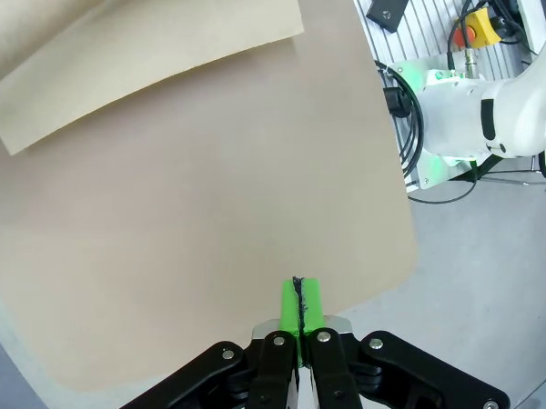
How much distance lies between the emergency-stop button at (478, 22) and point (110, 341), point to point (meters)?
0.814
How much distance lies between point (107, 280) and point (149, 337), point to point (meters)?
0.096
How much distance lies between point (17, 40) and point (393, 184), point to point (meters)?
0.458
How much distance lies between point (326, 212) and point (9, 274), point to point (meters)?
0.439
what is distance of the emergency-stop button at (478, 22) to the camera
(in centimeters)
46.8
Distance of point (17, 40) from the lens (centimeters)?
20.5
